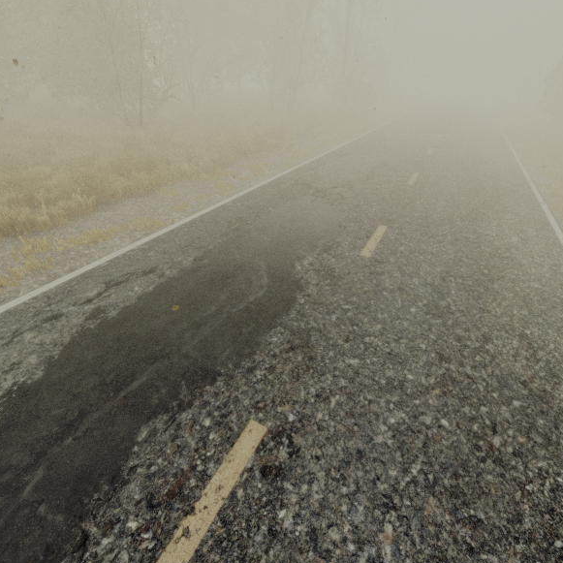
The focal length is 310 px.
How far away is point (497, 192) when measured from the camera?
9105mm

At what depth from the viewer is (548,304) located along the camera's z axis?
15.2ft

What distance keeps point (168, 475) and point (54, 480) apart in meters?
0.82

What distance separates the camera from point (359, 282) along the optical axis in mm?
4686

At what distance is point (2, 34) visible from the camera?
13868 mm

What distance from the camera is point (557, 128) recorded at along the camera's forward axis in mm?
22412

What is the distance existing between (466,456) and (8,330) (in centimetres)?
493

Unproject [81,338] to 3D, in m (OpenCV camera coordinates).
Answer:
(-2.24, 0.64, 3.58)

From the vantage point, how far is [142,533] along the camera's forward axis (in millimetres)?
2150

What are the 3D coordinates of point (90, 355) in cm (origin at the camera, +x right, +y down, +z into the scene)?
(-202, 78, 338)

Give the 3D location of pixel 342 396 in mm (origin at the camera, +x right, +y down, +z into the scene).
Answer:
(605, 1131, 3070)

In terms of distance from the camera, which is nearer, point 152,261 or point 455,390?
point 455,390

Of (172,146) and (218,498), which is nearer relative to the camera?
(218,498)

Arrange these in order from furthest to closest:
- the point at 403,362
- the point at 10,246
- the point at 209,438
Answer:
the point at 10,246, the point at 403,362, the point at 209,438

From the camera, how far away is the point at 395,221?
21.9 feet

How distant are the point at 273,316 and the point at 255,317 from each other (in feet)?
0.77

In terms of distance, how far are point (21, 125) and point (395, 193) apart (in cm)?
1346

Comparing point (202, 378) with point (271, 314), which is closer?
point (202, 378)

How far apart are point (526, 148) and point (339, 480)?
21.9 meters

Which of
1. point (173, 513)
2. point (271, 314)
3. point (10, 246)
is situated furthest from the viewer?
point (10, 246)

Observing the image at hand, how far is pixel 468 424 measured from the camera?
2.92 m

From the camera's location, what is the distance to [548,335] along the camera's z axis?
4.05 m
